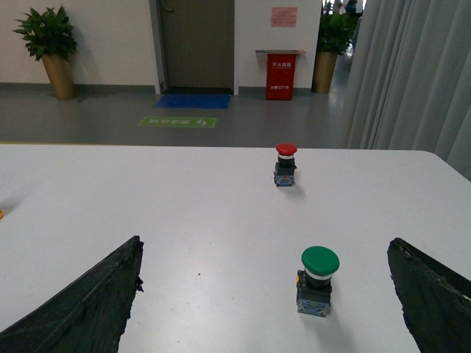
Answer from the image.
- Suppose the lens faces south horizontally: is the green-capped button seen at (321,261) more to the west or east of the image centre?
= west
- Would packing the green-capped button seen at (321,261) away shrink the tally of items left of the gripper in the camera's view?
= no
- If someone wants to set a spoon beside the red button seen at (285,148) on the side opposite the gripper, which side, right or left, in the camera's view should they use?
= right
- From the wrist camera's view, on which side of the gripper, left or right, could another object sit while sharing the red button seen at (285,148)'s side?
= right
